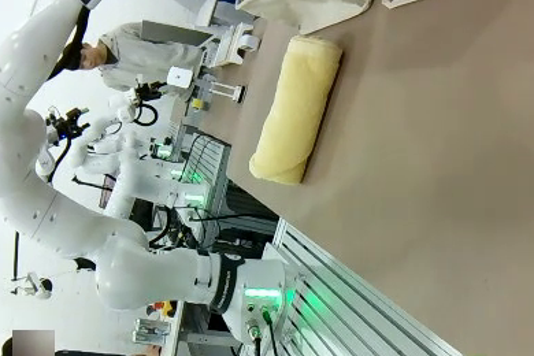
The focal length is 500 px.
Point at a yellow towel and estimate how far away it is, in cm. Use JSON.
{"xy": [310, 66], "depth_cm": 64.4}
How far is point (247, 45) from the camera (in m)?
1.957
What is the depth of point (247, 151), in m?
1.021
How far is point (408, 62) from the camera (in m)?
0.514
